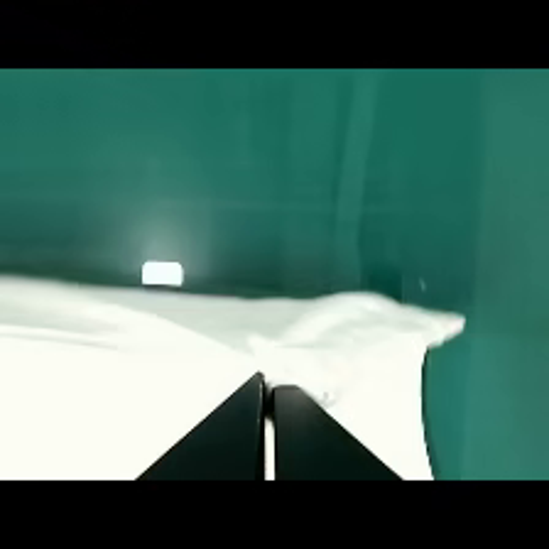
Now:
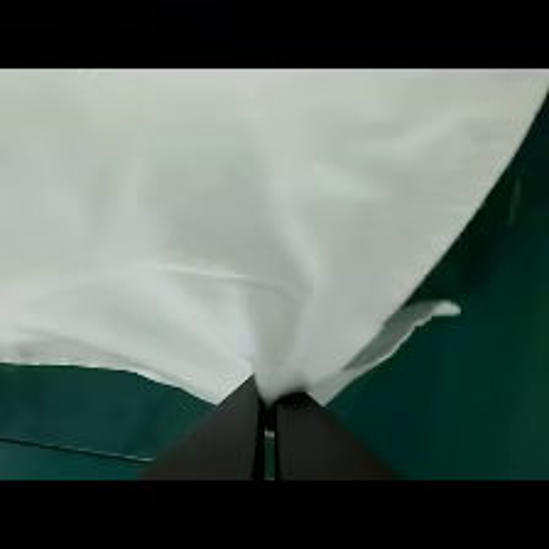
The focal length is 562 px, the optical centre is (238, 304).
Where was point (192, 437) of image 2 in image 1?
on the gripper
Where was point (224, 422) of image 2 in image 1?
on the gripper
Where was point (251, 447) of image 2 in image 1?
on the gripper
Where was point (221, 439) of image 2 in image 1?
on the gripper
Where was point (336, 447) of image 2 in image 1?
on the gripper
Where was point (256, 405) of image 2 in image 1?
on the gripper
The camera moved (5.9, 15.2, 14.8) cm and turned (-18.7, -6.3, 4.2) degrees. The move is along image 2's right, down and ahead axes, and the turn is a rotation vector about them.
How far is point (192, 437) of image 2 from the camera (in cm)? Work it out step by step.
Match in image 1: it moves with the camera, so can't triangulate
Depth ≈ 12.1 cm
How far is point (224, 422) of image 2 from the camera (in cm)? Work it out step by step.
Match in image 1: it moves with the camera, so can't triangulate
Depth ≈ 12.8 cm
